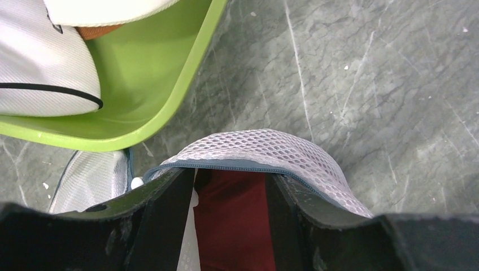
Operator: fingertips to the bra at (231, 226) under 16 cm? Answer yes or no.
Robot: Yes
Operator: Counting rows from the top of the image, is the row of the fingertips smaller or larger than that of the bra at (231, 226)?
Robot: Smaller
